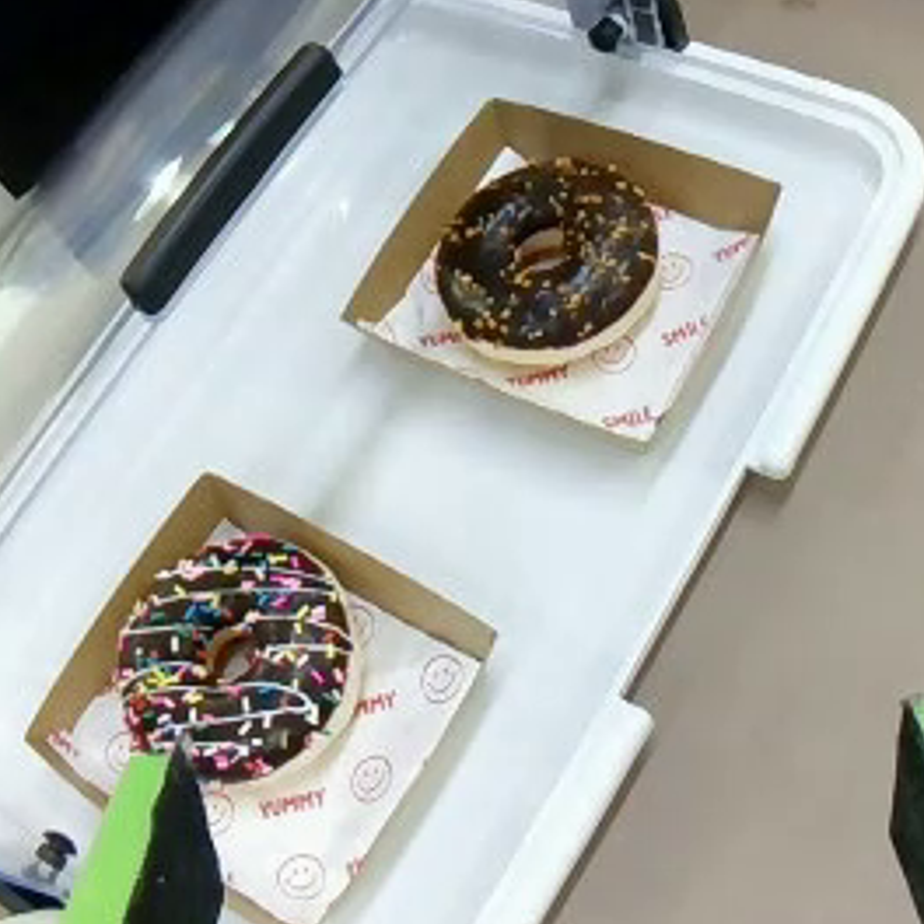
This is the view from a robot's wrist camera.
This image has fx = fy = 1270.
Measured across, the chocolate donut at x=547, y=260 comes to 9.2cm.
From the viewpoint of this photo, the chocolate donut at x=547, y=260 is 51.1cm away.
